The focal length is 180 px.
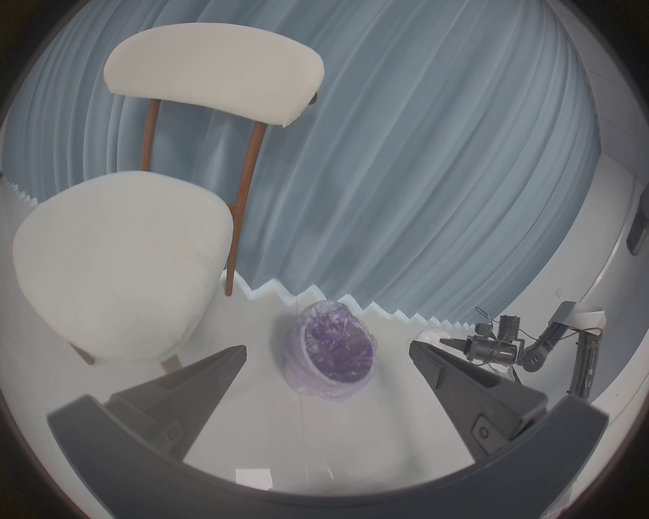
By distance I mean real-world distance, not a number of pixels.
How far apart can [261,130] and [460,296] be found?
4.519 feet

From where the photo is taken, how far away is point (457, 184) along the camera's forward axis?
540 mm

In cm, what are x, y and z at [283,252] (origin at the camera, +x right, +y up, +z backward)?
(-16.7, 3.0, -70.8)

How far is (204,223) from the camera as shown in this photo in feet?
0.800

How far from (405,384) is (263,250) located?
872 millimetres

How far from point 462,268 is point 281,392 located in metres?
1.062

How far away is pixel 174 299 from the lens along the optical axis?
5.61 inches

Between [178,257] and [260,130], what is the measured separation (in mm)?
303

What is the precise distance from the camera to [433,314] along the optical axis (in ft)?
3.695

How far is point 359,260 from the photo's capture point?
28.17 inches

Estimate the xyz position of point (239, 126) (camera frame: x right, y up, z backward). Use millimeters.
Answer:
(-209, 330, -340)

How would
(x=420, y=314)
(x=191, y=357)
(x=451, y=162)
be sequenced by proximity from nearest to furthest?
(x=191, y=357) → (x=451, y=162) → (x=420, y=314)

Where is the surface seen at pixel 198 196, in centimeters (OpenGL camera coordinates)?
(-24.9, 12.6, -28.8)

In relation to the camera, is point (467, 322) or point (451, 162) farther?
point (467, 322)

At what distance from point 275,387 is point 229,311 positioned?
33.7 centimetres

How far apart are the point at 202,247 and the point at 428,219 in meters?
0.743

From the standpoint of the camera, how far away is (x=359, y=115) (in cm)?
40.5

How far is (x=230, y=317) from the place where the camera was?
61.1cm

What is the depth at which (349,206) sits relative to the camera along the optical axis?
0.544 m

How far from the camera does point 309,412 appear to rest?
46.7cm

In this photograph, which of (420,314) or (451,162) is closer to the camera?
(451,162)

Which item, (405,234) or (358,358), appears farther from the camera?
(405,234)

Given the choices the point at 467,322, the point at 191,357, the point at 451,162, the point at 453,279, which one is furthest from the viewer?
the point at 467,322
